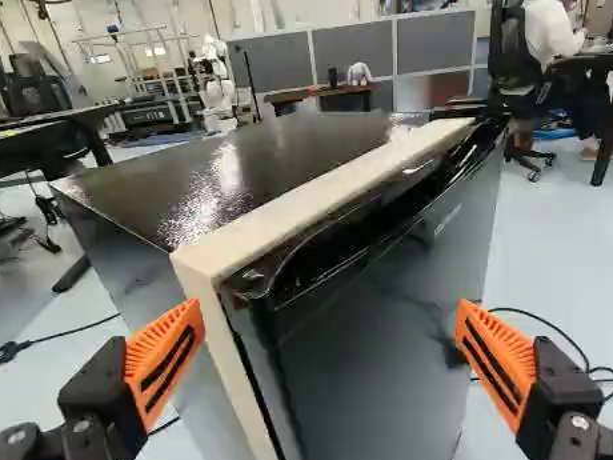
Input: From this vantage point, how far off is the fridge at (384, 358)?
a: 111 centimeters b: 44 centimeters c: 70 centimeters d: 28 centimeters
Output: d
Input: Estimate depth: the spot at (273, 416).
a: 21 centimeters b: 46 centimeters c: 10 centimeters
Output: a
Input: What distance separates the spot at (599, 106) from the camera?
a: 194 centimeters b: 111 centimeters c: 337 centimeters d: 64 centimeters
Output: a
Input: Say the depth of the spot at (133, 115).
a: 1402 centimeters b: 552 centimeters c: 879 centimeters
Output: b
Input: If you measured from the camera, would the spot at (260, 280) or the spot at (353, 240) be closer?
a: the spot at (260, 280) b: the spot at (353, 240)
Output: a
